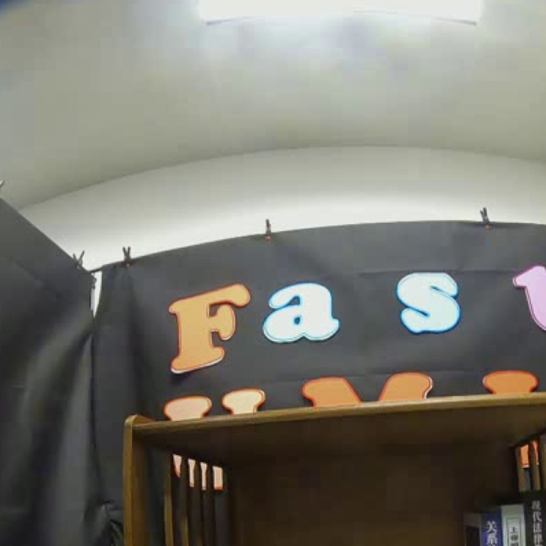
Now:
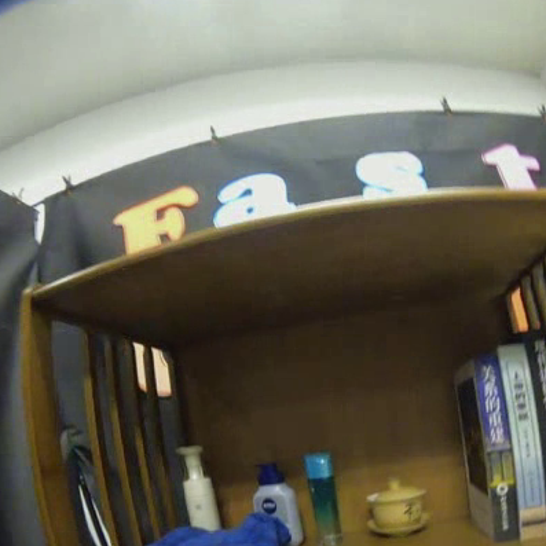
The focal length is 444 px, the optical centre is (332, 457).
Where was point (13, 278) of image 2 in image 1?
[68, 348]
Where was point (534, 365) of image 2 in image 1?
[529, 520]
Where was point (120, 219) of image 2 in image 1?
[175, 307]
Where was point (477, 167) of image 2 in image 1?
[507, 289]
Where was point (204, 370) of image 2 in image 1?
[252, 488]
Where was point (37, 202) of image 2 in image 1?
[95, 269]
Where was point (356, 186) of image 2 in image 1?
[396, 307]
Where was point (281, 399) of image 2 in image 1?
[318, 520]
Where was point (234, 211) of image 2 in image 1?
[283, 319]
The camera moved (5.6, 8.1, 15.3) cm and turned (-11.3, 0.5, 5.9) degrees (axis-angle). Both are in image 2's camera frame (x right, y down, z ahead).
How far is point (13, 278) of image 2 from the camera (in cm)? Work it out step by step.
Match in image 1: (68, 348)
Lens distortion: too large to triangulate
Depth ≈ 102.1 cm
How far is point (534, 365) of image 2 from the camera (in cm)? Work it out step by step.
Match in image 1: (529, 520)
Lens distortion: too large to triangulate
Depth ≈ 47.2 cm
